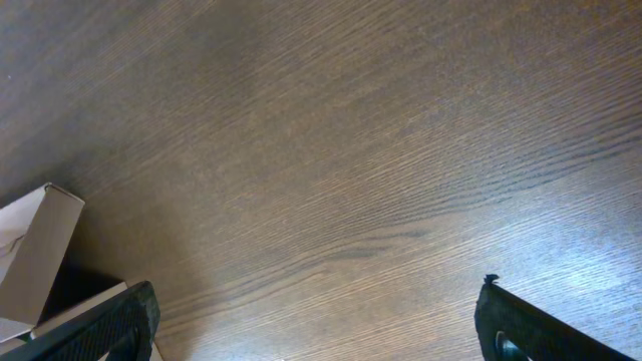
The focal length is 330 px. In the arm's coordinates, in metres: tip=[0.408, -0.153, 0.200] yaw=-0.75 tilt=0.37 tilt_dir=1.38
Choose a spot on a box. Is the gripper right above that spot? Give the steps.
Box: pixel (38, 219)
Where the gripper would land: (365, 191)
Offset right in the picture ≈ -0.305 m
Offset up in the picture ≈ -0.029 m
Picture right, in the arm's axes = (cos(yaw), sin(yaw)) = (cos(-0.75), sin(-0.75)) = (0.732, -0.682)
Picture up, in the arm's axes = (-sin(yaw), cos(yaw)) = (0.682, 0.732)
Move = offset right * picture right + offset up * picture up = -0.305 * (0.732, -0.682) + (-0.029) * (0.682, 0.732) = (-0.243, 0.187) m
Target = tip + move = (0.408, -0.153) + (-0.243, 0.187) = (0.165, 0.034) m
Distance to move = sqrt((-0.243)^2 + 0.187^2) = 0.307 m
Lined up (within 0.02 m)? 0.307 >= 0.02, so no
